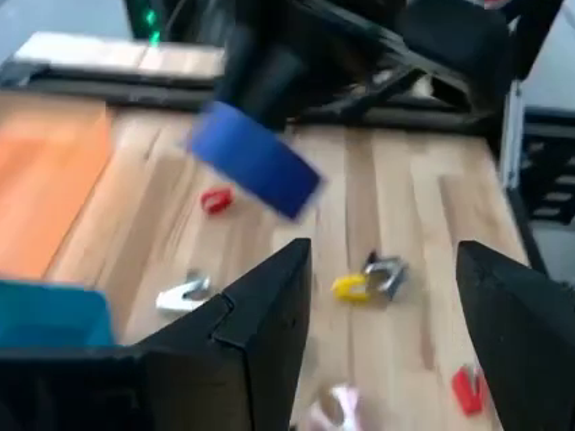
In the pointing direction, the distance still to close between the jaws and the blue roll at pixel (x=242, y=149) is 3.0 inches.
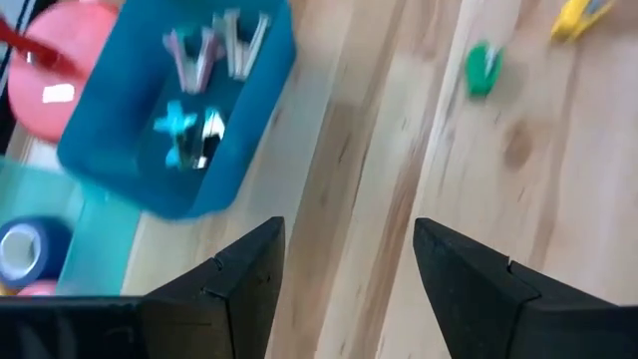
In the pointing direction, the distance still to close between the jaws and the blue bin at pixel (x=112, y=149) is 7.0 inches.
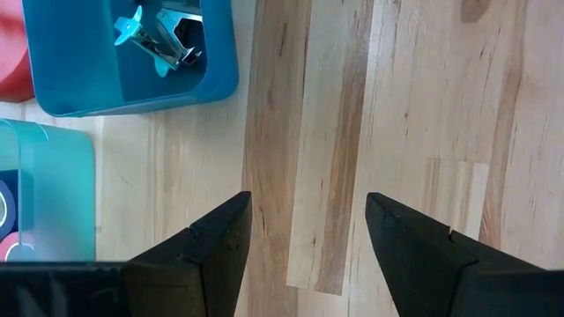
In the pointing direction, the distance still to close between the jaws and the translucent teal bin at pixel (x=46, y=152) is 4.1 inches.
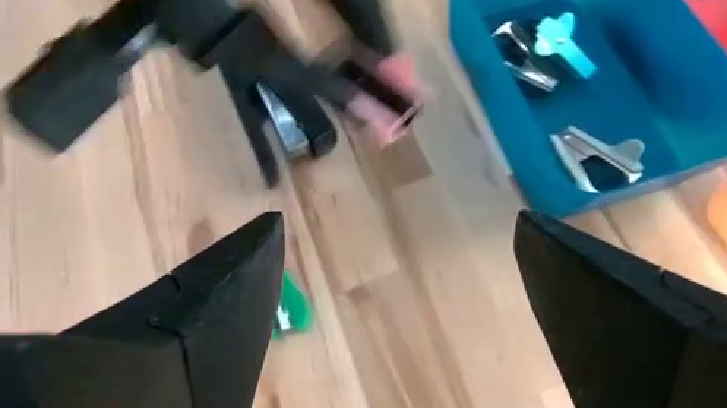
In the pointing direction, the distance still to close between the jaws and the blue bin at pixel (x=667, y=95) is 8.3 inches.
